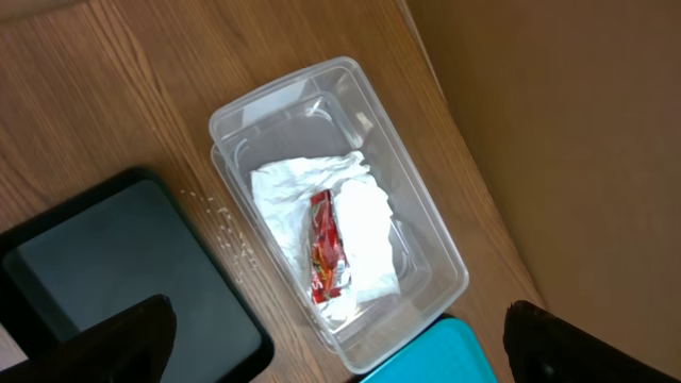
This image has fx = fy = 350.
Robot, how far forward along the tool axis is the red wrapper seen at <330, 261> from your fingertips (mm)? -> Around 269mm.
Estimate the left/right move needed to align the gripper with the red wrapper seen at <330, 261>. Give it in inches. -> Left: 0.6in.
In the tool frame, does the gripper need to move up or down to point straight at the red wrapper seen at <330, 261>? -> Down.
